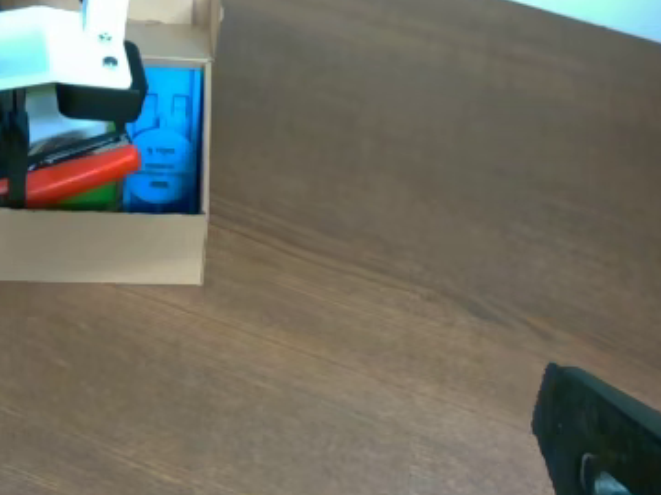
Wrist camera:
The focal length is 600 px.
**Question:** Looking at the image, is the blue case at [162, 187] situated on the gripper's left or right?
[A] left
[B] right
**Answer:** [A]

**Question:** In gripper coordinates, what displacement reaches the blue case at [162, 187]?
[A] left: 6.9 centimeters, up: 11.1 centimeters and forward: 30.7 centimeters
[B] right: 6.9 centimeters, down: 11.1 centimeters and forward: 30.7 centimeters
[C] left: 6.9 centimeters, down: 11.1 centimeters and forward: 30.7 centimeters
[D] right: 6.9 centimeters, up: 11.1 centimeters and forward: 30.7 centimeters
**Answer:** [C]

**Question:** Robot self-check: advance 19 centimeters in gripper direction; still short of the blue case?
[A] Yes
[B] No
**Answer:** [A]

